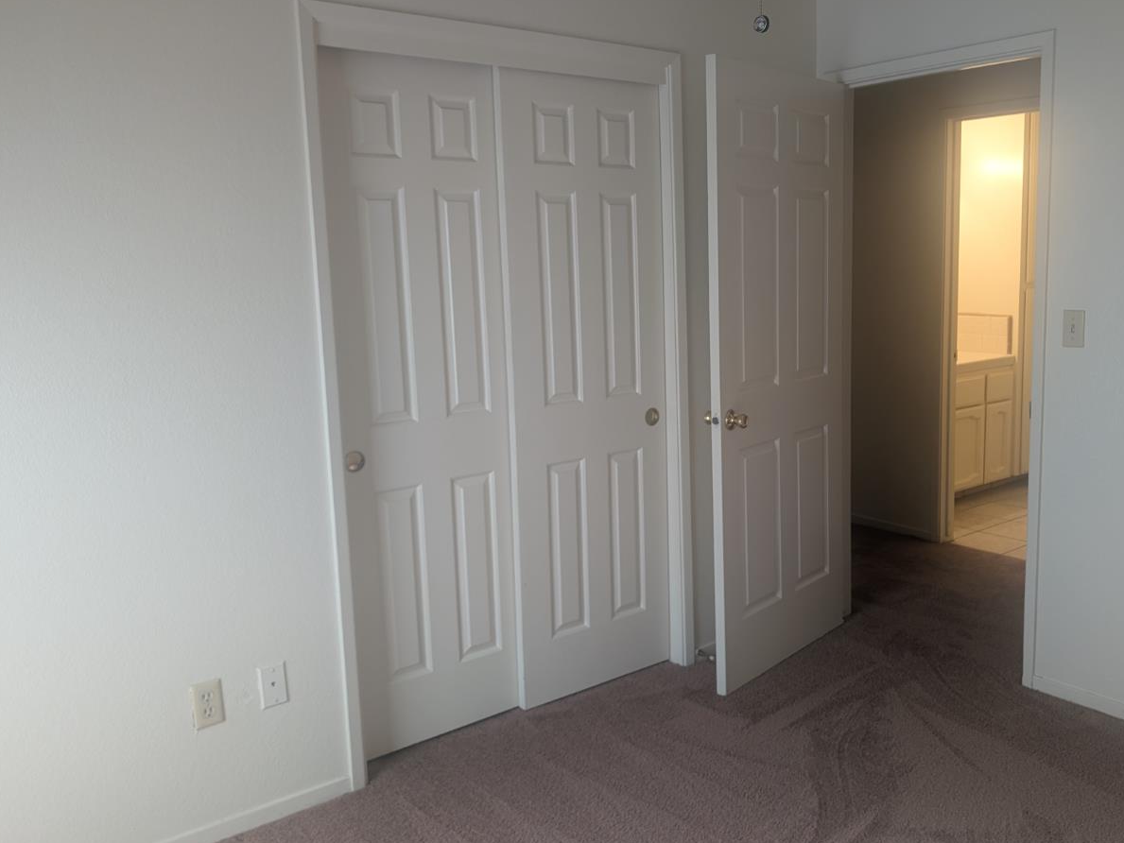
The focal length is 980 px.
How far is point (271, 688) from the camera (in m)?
2.560
